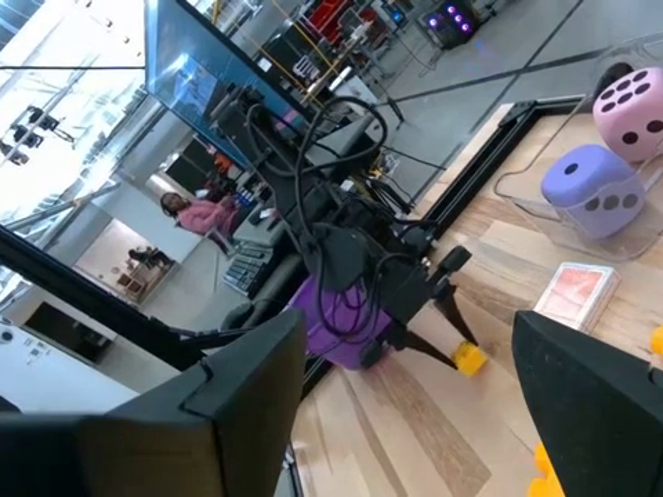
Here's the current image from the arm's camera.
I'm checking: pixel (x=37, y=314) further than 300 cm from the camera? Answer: yes
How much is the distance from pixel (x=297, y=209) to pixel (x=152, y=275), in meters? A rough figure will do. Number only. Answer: 5.52
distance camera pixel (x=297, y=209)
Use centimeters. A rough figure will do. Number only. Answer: 52
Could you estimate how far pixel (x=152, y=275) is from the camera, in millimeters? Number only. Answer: 5614
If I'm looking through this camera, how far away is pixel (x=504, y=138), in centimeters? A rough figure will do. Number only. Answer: 82
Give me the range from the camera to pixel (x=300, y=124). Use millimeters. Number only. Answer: 1035
